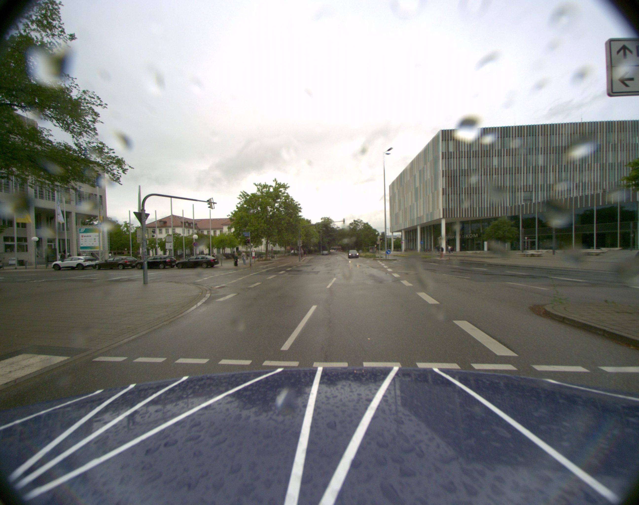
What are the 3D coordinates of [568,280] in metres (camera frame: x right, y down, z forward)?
(11.16, 1.14, 10.10)

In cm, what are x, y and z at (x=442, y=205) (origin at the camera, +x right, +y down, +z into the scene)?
(2760, -1135, 5101)

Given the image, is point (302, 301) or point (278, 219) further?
point (278, 219)

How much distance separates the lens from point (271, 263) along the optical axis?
98.1 ft

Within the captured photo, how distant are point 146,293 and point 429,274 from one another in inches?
563

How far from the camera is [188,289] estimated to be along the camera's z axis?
1100 centimetres

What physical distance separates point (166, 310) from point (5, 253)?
50.9 metres

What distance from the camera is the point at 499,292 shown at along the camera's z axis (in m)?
7.45

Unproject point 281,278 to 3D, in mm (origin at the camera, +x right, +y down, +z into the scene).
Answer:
(-2525, 1458, 14309)

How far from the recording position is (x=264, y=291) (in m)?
9.93

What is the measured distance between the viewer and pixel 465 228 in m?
59.4

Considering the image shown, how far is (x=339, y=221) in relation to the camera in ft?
110

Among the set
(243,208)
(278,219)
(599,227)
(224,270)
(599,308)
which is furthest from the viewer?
(599,227)

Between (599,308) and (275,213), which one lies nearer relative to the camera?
(599,308)

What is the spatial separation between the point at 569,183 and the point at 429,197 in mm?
28214

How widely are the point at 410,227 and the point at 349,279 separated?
71523 mm

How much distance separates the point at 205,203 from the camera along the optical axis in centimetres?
1713

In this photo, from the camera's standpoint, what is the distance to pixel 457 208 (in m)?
50.8

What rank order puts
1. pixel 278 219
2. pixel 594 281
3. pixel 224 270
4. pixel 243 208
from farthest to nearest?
pixel 243 208
pixel 278 219
pixel 224 270
pixel 594 281

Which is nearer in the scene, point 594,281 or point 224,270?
point 594,281

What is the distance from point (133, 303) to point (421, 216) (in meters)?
66.2

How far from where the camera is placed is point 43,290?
11422 mm

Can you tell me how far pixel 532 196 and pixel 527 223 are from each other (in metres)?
7.86
